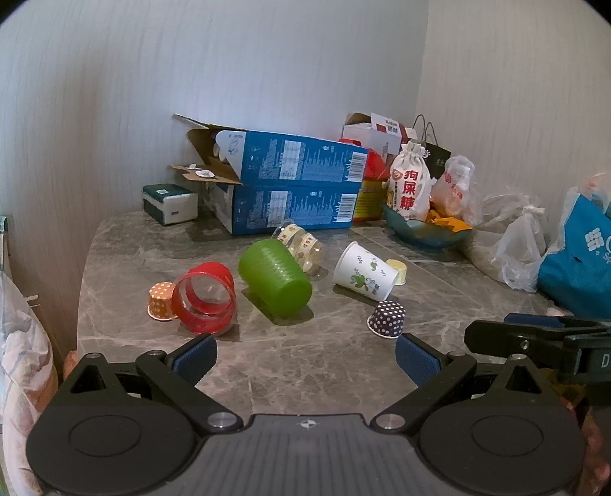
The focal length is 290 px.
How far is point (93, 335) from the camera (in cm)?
24.5
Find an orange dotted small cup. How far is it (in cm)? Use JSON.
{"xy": [160, 295], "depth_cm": 29.1}
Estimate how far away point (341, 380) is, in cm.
26.1
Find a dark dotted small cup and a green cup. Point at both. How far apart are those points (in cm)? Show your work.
Dark dotted small cup: at (387, 319), depth ≈ 32.5 cm
Green cup: at (268, 267), depth ≈ 32.9 cm
Gap in the image plane ≈ 15.2 cm
Depth gap = 32.9 − 32.5 = 0.4 cm
Straight-line distance = √(gap in the image plane² + depth gap²) = √(15.2² + 0.4²) = 15.2 cm
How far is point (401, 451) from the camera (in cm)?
4.8
